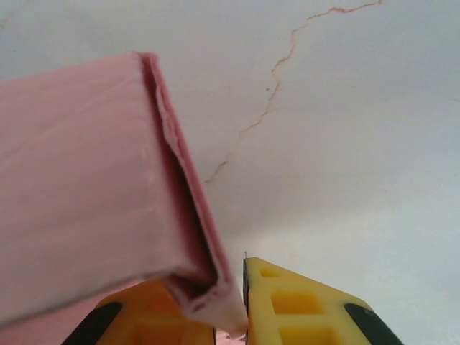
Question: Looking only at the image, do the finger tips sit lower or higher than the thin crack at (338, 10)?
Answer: The finger tips are lower in the image.

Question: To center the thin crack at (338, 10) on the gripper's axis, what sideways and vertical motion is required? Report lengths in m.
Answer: Shift 0.053 metres right and 0.082 metres up.

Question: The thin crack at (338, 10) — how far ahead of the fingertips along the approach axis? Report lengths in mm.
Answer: Around 95 millimetres forward.

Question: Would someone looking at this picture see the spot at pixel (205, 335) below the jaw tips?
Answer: Yes.

